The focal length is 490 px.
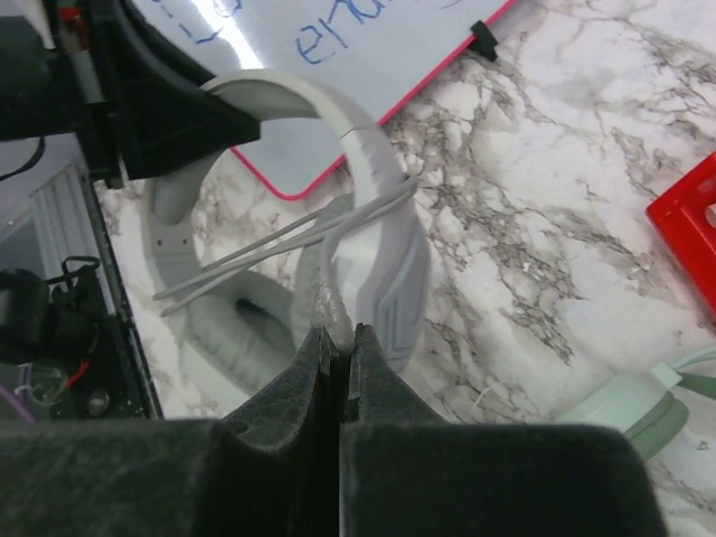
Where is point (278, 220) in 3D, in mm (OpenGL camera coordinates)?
(-91, 54, -555)

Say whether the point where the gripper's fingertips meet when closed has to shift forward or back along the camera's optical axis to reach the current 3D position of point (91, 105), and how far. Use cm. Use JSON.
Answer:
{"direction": "forward", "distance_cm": 8.9}

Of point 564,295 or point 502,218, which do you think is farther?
point 502,218

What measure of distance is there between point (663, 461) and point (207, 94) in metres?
0.400

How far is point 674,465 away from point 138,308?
1.854 feet

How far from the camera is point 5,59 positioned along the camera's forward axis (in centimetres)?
22.4

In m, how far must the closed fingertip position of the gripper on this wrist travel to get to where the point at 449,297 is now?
0.313

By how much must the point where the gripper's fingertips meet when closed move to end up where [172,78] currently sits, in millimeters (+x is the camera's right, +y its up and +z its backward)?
(-95, 120, -108)

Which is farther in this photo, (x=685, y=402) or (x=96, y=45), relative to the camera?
(x=685, y=402)

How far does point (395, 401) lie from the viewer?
3.34 inches

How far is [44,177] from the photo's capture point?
73.9cm

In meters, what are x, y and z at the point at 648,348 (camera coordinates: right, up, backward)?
(0.229, -0.063, -0.375)

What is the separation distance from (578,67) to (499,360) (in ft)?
0.986

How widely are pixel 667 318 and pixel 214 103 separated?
14.44 inches

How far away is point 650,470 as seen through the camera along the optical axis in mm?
350

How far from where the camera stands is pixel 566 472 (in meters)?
0.031

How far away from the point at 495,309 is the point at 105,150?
324mm

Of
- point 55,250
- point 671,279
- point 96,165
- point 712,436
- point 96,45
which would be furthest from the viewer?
point 55,250

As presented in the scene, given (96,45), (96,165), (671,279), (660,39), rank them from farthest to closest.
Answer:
(660,39), (671,279), (96,165), (96,45)

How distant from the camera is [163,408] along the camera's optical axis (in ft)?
1.742

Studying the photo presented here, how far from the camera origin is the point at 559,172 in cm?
44.8

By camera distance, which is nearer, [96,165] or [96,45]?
[96,45]

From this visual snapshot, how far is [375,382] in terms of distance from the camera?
0.310 ft

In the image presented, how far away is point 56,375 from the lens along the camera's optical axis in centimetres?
60.7

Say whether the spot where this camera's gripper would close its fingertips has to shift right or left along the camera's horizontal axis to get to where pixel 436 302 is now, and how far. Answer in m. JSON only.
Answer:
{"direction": "right", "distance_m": 0.077}

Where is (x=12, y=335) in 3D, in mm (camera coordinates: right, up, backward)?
(-341, -66, -481)

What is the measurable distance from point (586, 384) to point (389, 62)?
0.356 metres
